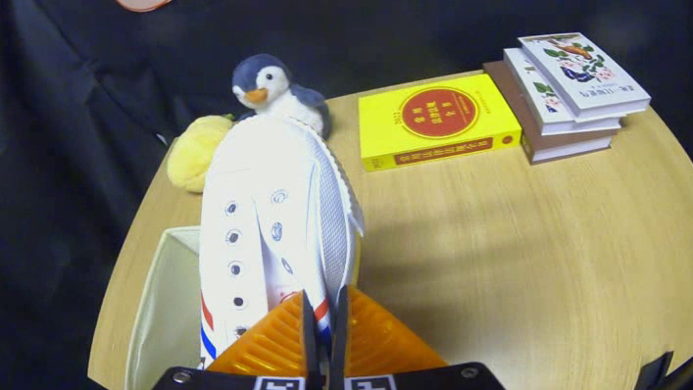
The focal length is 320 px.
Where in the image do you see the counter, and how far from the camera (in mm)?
[549, 266], 347 mm

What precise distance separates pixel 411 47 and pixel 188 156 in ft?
1.83

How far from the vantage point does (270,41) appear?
688 millimetres

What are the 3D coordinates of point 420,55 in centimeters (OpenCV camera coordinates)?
(18.2, -37.1, 67.8)

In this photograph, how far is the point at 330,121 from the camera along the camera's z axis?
0.63 m

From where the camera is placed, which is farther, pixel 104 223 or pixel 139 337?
pixel 104 223

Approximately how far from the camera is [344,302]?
0.12 m

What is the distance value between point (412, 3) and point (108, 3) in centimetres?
84.1

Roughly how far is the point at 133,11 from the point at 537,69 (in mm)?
1004

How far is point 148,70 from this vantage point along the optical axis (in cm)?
81.3

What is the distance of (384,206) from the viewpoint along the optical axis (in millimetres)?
482

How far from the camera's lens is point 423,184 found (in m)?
0.49

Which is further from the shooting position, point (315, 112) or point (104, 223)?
point (104, 223)

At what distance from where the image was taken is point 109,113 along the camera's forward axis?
0.83 m

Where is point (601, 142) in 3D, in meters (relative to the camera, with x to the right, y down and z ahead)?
(0.428, -0.082, 0.406)

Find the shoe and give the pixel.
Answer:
[274,226]

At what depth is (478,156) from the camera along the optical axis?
0.49m

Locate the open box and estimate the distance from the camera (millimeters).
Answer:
(167,315), 303 millimeters

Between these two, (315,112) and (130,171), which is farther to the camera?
(130,171)

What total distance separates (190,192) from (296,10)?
1.740ft
